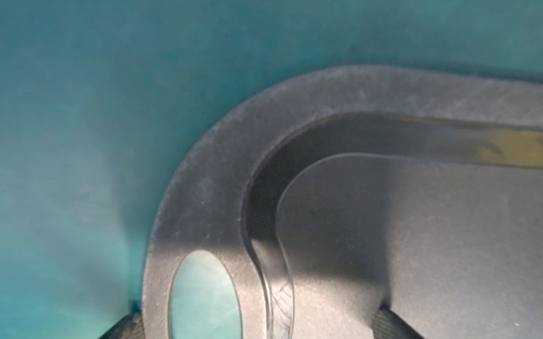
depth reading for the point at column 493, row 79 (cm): 5.9
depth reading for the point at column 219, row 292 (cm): 8.2
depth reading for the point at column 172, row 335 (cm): 9.0
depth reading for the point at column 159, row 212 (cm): 7.0
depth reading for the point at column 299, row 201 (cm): 7.3
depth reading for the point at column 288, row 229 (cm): 7.6
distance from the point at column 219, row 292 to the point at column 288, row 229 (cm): 3.4
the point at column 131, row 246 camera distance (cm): 7.6
